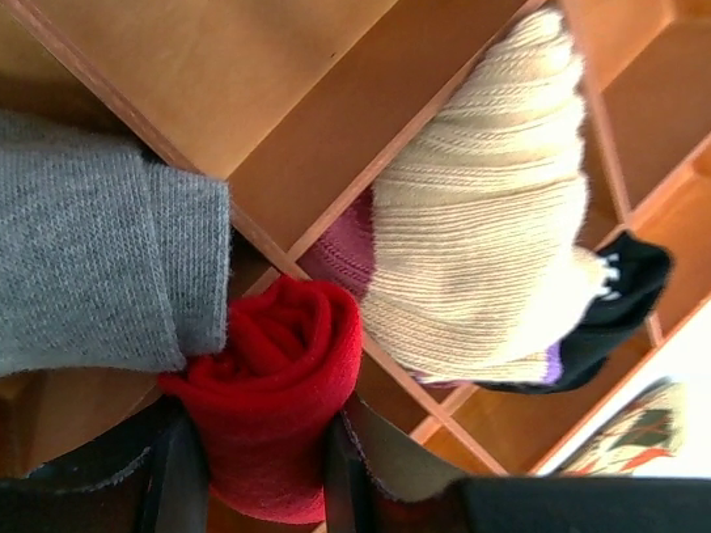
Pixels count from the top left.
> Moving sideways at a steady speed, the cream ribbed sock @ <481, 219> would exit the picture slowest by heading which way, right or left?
left
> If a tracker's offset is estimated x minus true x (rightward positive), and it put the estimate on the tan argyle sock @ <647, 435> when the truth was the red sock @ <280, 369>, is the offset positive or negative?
positive
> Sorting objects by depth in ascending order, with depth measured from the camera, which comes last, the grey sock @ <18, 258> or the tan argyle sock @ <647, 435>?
the tan argyle sock
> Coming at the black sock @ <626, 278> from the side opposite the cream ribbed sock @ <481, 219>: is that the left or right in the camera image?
right
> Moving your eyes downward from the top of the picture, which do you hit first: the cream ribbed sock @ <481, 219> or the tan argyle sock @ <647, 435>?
the cream ribbed sock
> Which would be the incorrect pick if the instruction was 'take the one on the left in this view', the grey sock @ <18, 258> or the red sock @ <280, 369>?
the red sock
